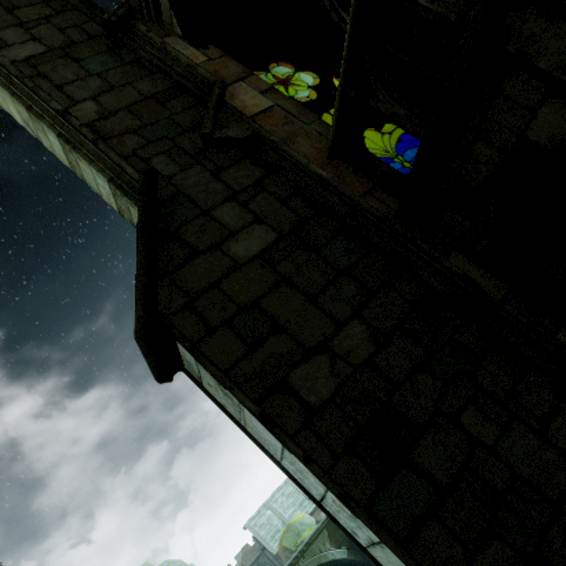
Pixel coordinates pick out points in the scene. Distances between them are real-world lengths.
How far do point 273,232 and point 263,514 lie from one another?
66.0 metres

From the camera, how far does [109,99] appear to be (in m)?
6.39

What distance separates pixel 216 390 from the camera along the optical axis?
4604 mm

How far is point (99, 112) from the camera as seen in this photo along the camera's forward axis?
20.5 feet

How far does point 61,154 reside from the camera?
21.5 ft

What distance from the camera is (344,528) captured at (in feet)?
13.7

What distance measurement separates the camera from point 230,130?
19.3 feet

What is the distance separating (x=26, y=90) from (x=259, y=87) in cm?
306

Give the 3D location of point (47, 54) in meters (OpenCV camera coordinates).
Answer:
(-3.28, -3.23, 6.90)

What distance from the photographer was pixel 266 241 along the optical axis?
5.08 m

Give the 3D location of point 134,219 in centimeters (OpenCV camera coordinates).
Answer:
(-184, -78, 591)

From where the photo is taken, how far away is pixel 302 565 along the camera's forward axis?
28.4 meters

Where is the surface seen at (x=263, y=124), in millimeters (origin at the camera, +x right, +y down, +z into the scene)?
(-213, -2095, 6052)

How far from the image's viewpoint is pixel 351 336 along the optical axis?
4.42 m
